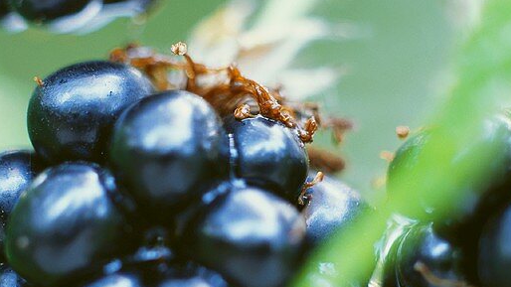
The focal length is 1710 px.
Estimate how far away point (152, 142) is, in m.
0.071
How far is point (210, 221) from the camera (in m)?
0.071
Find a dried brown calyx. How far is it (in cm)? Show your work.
Location: (238, 96)
Edges: (119, 48), (340, 142)
Size in pixels = sqrt((340 - 119)^2 + (142 - 48)^2) = 240 px
Real size ≈ 1.2 cm
Depth = focal length * real size / size in pixels = 1710 * 1.2 / 240 = 8.6 cm
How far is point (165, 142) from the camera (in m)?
0.071
